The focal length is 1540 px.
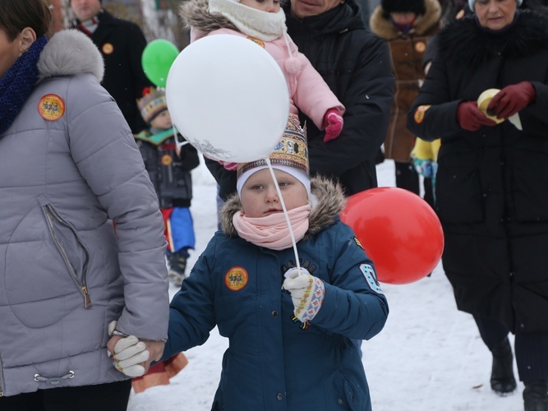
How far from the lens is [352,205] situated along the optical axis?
6.01 meters

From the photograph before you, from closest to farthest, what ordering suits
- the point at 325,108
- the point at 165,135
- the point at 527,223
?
the point at 325,108
the point at 527,223
the point at 165,135

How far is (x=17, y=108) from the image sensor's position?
4.35m

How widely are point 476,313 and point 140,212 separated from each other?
12.8 feet

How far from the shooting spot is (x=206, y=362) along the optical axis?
31.1 feet

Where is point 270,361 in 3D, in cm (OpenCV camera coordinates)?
(-1, 47, 465)

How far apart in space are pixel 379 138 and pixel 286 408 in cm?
175

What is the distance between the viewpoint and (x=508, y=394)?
8238mm

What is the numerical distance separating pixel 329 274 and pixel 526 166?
2993mm

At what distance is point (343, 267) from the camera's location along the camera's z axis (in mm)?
4704

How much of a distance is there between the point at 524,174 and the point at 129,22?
225 inches

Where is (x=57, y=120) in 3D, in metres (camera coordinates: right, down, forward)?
(-0.61, -0.24, 4.38)

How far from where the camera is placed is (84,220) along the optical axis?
4.42m

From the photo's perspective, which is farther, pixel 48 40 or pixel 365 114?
pixel 365 114

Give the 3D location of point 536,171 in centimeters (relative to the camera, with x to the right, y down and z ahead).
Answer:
(127, -17, 749)

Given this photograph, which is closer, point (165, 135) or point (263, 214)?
point (263, 214)

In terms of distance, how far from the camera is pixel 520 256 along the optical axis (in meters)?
7.59

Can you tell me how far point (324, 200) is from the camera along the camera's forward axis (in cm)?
488

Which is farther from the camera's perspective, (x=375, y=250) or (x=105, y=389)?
(x=375, y=250)

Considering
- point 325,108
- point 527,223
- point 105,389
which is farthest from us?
point 527,223

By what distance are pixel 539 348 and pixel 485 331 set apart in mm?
648

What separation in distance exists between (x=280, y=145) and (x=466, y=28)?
10.4 feet

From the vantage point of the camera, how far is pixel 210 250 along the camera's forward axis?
4939mm
